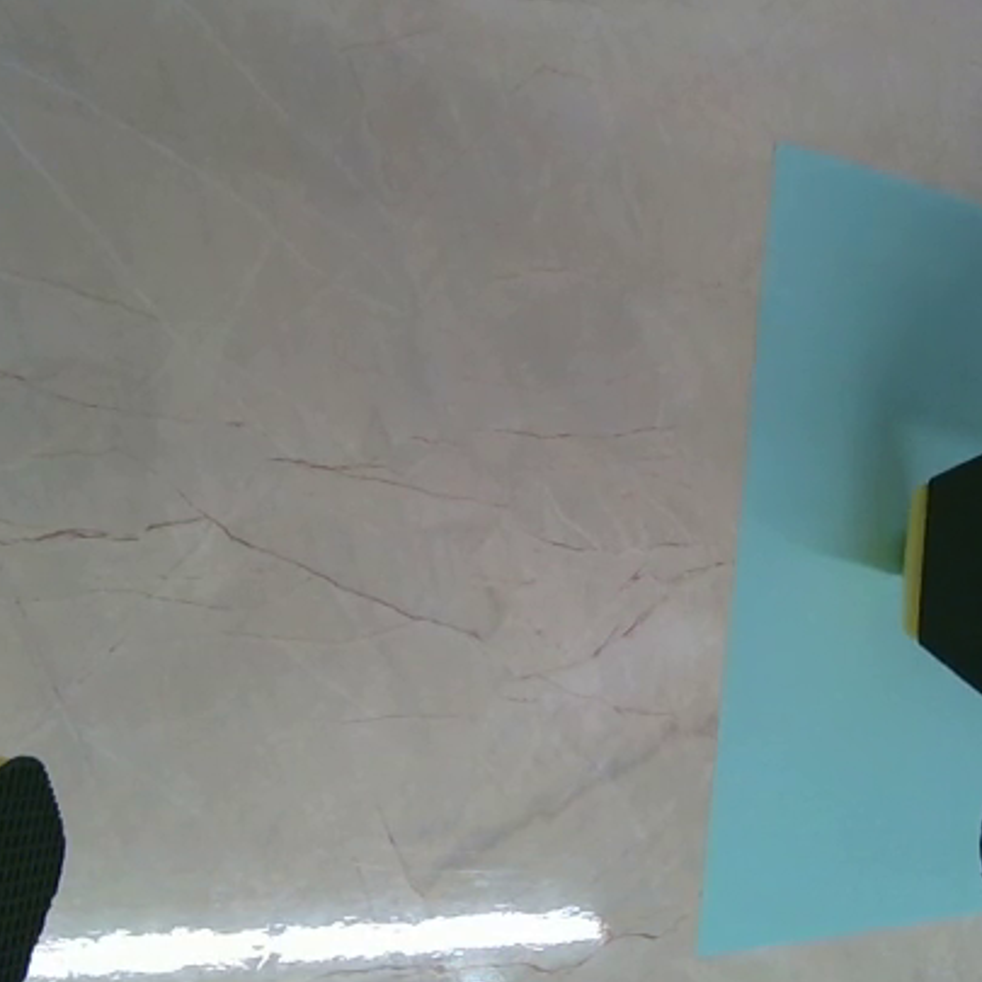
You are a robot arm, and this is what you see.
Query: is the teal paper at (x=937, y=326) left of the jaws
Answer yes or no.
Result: No
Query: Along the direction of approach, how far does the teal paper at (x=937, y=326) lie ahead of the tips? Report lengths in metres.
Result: 0.166
